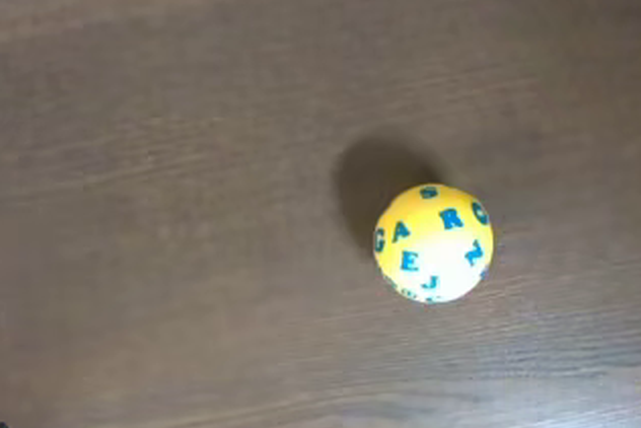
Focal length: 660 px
(1) What's the ball seen at 435,242's width?
Solution: 6.3 centimeters
(2) What distance is the ball seen at 435,242 from the camera at?
Solution: 34.2 centimeters
